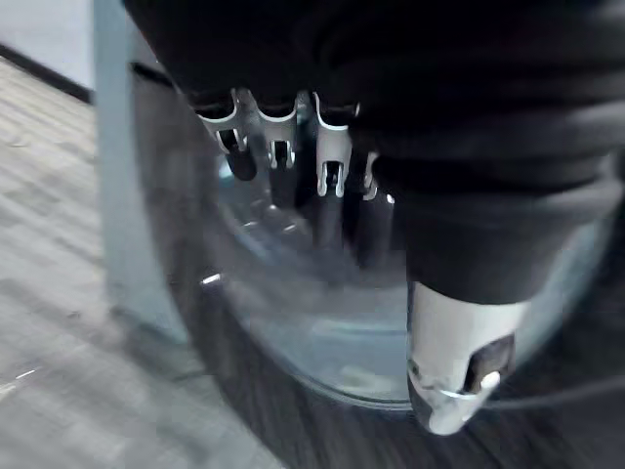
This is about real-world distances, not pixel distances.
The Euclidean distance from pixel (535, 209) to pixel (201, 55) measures 8.3 centimeters.
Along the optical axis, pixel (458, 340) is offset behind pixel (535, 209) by 2.6 centimeters.
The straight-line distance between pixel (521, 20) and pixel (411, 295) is 6.4 centimeters.
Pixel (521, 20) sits 3.7 centimeters from the camera.
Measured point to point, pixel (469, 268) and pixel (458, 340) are 2.5 centimeters apart.
